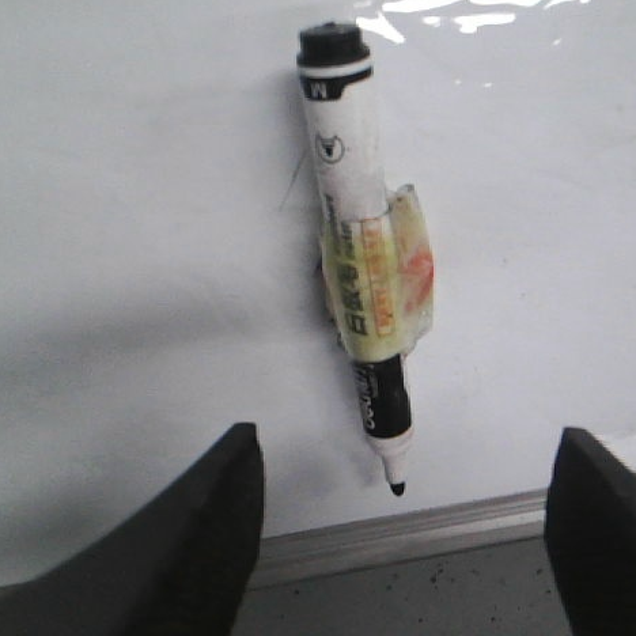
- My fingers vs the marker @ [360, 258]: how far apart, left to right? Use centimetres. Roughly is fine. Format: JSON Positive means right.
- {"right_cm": -1}
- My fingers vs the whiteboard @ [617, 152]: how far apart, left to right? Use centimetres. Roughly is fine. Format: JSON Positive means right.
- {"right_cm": 6}
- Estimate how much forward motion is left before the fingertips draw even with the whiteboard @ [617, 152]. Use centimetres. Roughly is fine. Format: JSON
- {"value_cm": 9}
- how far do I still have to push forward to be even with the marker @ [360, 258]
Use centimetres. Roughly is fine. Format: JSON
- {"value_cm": 6}
